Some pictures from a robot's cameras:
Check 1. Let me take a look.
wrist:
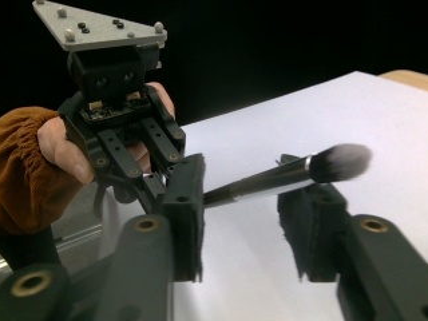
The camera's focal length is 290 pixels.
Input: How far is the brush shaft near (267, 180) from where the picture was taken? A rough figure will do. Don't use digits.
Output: three inches
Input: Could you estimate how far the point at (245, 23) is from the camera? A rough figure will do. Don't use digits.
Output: thirty-one inches
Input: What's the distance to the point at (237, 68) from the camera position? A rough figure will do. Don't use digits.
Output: thirty-three inches
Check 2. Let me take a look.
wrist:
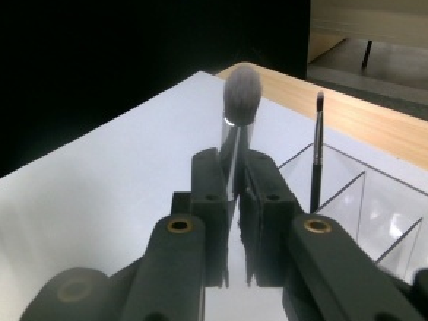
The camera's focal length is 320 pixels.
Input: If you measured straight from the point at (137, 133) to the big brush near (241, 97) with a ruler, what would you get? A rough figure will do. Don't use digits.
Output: seventeen inches
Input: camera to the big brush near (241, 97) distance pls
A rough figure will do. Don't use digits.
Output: three inches
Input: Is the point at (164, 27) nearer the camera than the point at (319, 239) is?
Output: nope
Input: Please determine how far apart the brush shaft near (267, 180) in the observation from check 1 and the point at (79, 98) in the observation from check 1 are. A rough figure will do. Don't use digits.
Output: seven inches
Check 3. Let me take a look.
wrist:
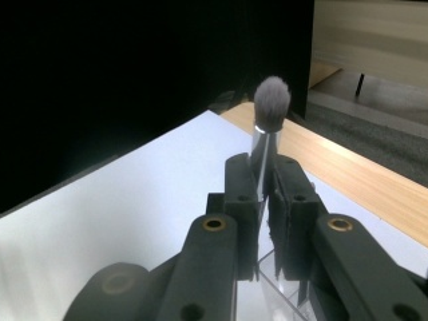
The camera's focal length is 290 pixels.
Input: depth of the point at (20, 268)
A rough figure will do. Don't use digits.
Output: sixteen inches
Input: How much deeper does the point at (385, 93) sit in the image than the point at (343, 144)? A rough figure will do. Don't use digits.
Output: ten inches
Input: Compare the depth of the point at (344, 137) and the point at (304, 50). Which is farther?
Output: the point at (344, 137)
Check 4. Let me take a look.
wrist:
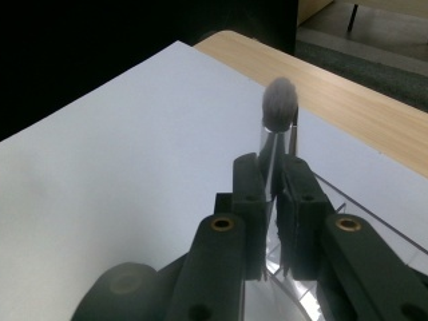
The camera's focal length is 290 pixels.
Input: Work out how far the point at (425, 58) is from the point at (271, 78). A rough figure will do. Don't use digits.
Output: fifty-three inches
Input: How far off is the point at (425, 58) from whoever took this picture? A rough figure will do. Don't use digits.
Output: fifty-one inches
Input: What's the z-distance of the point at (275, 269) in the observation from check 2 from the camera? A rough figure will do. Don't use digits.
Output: three inches
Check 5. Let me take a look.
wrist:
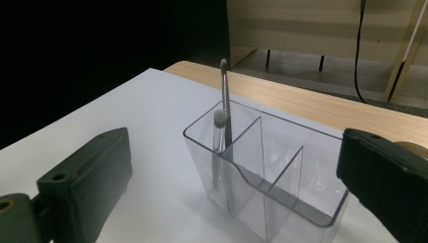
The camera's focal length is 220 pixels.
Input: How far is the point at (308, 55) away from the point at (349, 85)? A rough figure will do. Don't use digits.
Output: twenty-one inches
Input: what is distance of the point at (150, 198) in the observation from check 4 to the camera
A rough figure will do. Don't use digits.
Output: twelve inches
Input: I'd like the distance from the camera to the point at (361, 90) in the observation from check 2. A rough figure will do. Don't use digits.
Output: sixty-four inches
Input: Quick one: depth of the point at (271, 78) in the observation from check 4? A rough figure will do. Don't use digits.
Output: seventeen inches
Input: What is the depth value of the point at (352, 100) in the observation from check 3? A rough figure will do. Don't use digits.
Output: sixty-seven inches
